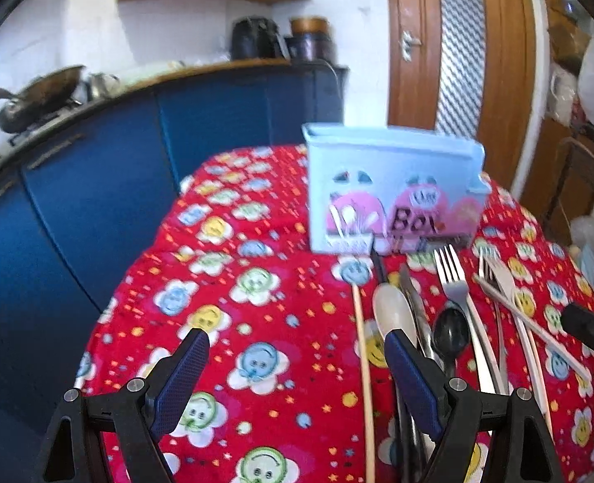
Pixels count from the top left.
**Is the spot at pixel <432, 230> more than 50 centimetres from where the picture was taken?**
No

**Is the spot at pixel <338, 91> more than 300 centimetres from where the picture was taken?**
No

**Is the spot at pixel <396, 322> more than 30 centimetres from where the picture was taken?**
No

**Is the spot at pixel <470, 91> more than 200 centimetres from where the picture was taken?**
No

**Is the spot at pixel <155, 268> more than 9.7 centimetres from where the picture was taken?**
Yes

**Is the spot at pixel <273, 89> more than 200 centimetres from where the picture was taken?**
No

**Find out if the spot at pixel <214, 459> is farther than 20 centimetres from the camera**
No

